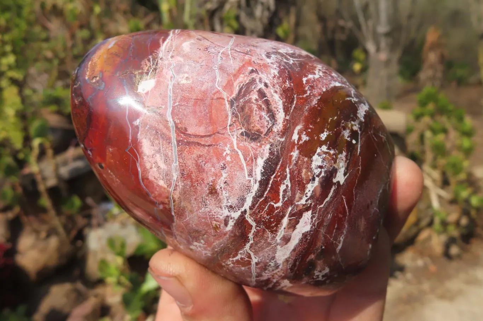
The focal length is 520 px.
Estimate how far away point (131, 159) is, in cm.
16.7
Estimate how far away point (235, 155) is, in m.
0.163
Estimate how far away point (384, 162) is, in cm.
17.6
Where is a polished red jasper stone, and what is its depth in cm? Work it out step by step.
Position in the image: (238, 153)
Opposite edges: (79, 66), (378, 230)
Span in the image = √((378 - 79)² + (230 - 66)²) = 341 px
Actual span ≈ 11.0 cm
Depth = focal length · actual span / span in the image = 520 · 11.0 / 341 = 16.8 cm
